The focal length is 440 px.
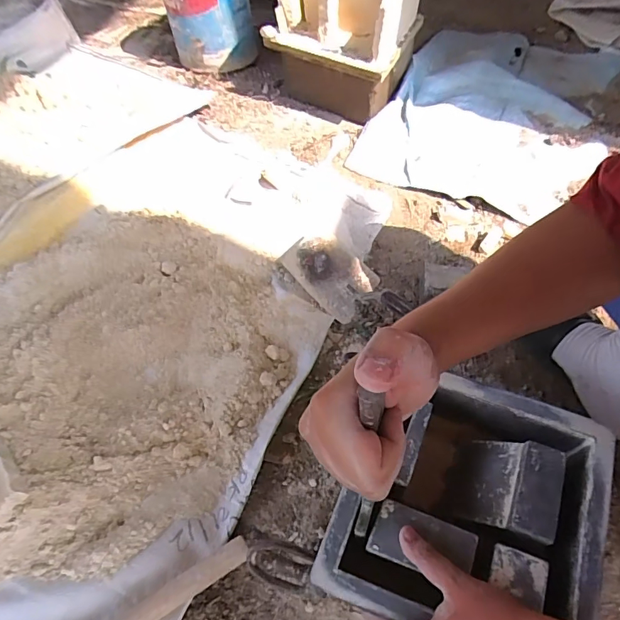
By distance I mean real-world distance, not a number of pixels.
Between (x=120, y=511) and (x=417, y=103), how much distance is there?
91.6 centimetres

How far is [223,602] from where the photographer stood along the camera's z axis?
46.0 cm

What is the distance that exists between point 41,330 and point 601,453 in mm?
681

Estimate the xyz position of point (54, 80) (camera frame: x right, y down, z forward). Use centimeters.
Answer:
(-49.5, -44.9, 97.7)

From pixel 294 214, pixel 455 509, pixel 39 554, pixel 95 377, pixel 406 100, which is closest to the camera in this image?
pixel 455 509

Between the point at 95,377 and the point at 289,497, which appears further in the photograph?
the point at 95,377

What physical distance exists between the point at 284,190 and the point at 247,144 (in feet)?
0.473

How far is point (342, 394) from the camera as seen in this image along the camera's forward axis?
241 millimetres

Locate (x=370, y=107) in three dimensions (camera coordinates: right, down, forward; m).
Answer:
(0.126, -0.399, 0.908)

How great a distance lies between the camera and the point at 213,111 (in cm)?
94.8

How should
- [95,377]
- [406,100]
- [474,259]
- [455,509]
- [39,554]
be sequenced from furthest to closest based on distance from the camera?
[406,100], [474,259], [95,377], [39,554], [455,509]

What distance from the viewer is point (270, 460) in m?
0.548

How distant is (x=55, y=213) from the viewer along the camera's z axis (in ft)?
2.507

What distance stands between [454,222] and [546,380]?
32.8cm

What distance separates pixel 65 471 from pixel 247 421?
0.206m

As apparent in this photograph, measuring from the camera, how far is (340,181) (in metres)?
0.824

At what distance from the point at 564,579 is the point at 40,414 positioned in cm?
59.9

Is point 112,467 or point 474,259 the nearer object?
point 112,467

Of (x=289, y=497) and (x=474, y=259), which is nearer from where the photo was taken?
(x=289, y=497)

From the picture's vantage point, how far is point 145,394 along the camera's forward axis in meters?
0.594

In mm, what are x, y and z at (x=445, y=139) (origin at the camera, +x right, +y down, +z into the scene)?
(280, -342, 901)

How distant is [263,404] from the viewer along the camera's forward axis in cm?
58.5

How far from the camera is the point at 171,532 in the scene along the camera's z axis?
19.30 inches
